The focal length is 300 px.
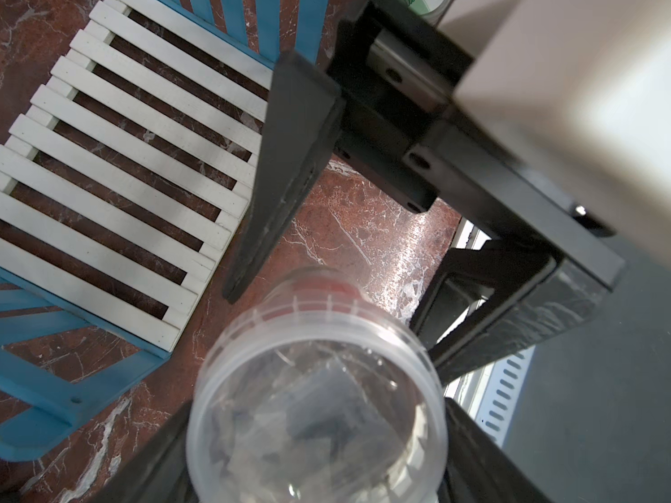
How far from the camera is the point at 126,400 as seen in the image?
0.876 ft

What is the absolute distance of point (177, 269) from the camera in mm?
279

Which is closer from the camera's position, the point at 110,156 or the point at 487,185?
the point at 487,185

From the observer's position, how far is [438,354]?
0.105 meters

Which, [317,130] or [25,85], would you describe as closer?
[317,130]

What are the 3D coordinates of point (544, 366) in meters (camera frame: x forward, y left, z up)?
(0.352, -0.230, -0.119)

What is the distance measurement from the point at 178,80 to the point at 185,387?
11.04 inches

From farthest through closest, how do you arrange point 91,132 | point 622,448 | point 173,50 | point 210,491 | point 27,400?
point 622,448 → point 173,50 → point 91,132 → point 27,400 → point 210,491

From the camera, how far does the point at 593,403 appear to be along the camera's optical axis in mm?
361

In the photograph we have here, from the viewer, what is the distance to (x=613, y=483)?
35.7 centimetres

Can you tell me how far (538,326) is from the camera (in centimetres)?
9.4

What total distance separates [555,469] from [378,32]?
1.438 ft

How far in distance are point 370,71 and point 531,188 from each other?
0.196 ft

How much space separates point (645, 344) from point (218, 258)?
495 mm

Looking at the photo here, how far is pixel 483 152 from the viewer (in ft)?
0.278

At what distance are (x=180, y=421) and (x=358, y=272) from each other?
0.252 metres

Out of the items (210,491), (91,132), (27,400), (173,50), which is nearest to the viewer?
(210,491)

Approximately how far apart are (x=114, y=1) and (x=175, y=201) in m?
0.197

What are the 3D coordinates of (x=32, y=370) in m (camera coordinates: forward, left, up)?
(0.147, 0.156, -0.057)

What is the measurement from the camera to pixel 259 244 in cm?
10.0

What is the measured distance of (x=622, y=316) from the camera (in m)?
0.379

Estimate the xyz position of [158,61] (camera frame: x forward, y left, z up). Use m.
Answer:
(0.287, 0.179, 0.178)

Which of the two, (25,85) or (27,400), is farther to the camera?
(25,85)
